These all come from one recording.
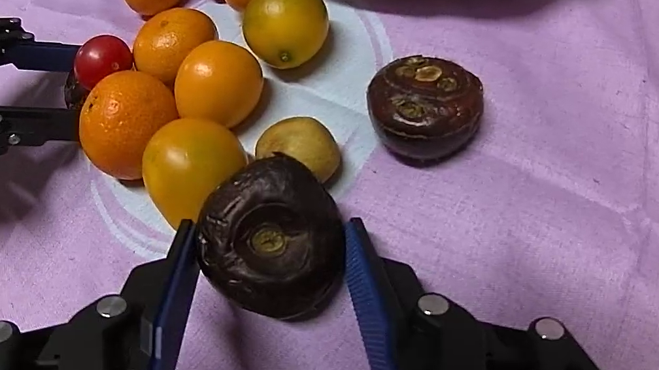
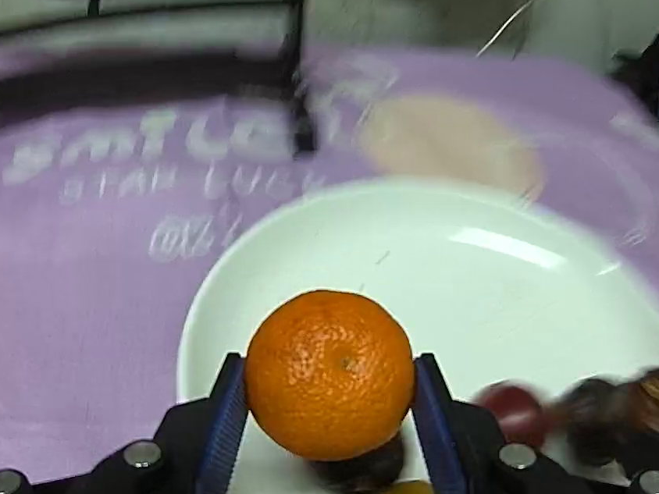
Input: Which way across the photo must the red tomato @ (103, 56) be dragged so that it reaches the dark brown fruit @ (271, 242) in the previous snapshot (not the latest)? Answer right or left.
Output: right
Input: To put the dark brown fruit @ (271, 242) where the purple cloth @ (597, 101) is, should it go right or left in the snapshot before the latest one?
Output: right
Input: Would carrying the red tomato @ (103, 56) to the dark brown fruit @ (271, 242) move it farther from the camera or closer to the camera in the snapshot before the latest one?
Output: closer
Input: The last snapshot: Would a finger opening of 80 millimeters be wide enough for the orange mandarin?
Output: yep
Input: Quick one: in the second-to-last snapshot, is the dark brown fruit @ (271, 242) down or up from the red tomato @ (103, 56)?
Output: down
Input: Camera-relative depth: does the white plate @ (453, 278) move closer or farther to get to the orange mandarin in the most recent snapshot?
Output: closer
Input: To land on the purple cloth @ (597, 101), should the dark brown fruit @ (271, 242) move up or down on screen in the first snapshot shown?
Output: up
